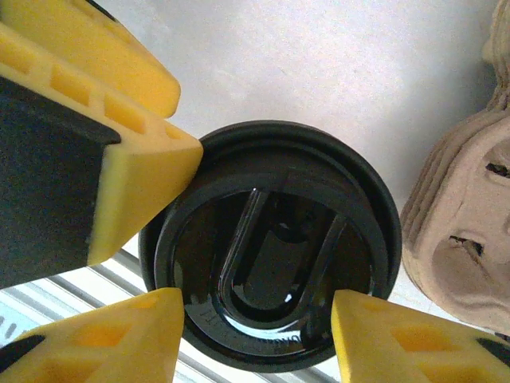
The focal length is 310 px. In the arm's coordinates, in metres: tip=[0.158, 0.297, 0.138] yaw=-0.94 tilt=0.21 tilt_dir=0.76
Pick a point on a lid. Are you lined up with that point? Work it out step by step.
Lid: pixel (271, 247)
Going straight down, the gripper lands at: (257, 303)
Error right in the image ≈ 0.004 m
Error up in the image ≈ 0.018 m
Image right, in the arm's axes = (cos(yaw), sin(yaw)) = (cos(-0.94), sin(-0.94)) = (0.590, -0.808)
Image up, in the arm's axes = (-sin(yaw), cos(yaw)) = (0.808, 0.590)
Move = error right × image right + error up × image up = 0.004 × (0.590, -0.808) + 0.018 × (0.808, 0.590) = (0.017, 0.007) m
New position = tip + move = (0.158, 0.297) + (0.017, 0.007) = (0.175, 0.304) m
Distance to move = √(0.017² + 0.007²) = 0.018 m
Lined up (within 0.02 m)? 0.018 < 0.02, so yes
